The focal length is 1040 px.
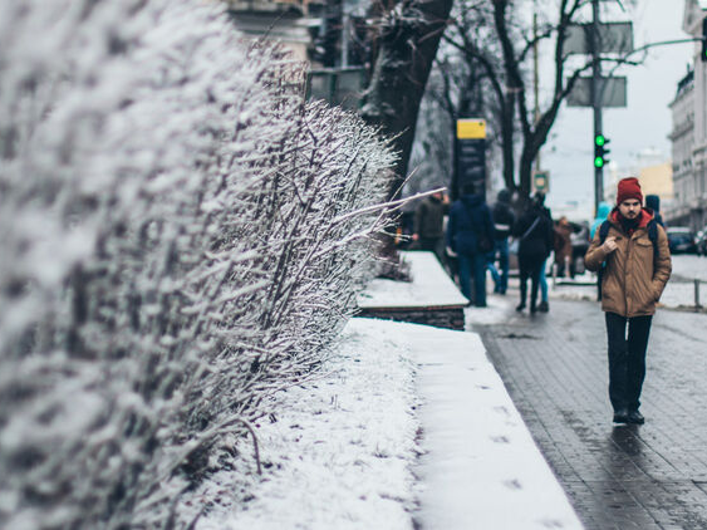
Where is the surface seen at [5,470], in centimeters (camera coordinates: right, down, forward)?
(-63, 37, 188)

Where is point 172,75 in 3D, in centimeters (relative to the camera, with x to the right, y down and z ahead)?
(-40, -42, 232)

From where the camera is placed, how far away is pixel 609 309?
7.50m

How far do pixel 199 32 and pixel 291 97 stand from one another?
2054 mm

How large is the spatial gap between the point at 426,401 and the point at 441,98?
32510 mm

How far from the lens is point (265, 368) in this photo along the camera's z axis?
4.52 metres

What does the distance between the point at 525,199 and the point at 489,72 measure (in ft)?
11.2

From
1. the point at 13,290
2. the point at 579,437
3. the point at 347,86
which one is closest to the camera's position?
the point at 13,290

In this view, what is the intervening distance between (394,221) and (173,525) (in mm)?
3918

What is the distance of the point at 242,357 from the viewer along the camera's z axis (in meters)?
3.54

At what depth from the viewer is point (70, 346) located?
87.0 inches

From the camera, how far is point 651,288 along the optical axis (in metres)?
7.33

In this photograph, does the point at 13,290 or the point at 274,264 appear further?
the point at 274,264

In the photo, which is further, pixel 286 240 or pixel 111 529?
pixel 286 240

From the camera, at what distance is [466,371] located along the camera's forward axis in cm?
677

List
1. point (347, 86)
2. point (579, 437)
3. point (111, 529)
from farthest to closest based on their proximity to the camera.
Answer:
1. point (347, 86)
2. point (579, 437)
3. point (111, 529)

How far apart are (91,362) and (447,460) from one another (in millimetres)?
2349

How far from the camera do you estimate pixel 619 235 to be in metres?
7.49

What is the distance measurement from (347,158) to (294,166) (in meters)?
1.23

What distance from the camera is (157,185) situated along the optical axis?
2146 millimetres

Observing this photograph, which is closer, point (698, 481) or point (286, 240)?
point (286, 240)

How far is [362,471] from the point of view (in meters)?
3.98

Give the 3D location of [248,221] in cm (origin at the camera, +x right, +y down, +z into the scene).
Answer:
(-45, -18, 442)
